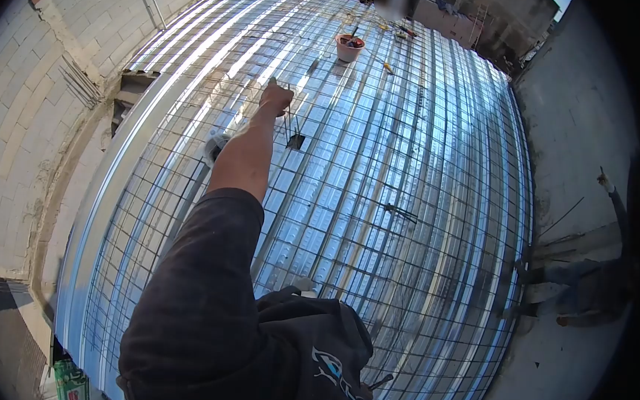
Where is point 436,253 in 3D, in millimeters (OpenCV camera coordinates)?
(828, 369, 1426)

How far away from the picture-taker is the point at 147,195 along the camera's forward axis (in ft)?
4.331

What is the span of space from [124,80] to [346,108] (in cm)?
263.0

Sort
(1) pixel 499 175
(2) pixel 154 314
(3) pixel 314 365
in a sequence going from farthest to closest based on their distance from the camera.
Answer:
(1) pixel 499 175 → (3) pixel 314 365 → (2) pixel 154 314

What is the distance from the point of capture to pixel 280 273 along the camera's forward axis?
129.4 centimetres

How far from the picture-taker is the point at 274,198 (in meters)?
1.414

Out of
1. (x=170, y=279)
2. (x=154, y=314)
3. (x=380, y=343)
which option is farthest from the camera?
(x=380, y=343)

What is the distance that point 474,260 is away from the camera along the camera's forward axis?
4.611 feet

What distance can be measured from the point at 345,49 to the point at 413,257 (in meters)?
1.739

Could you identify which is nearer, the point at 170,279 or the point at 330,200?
the point at 170,279

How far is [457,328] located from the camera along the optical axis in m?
1.246

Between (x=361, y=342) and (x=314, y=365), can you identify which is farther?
(x=361, y=342)

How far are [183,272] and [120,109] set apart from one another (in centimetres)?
309.3

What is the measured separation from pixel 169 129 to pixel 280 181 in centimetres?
106.2

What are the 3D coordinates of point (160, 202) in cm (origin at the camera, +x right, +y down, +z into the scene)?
(-112.5, 1.6, 133.7)

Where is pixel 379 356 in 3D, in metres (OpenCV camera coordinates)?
(0.411, 0.990, 1.177)

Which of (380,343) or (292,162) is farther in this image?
(292,162)

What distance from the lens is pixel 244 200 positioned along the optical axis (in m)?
0.238

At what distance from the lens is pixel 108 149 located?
140.2 cm

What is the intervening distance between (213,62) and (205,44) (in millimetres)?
403

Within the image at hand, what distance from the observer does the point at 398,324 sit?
4.047 feet

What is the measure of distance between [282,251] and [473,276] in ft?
4.677

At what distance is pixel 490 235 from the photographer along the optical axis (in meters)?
1.475
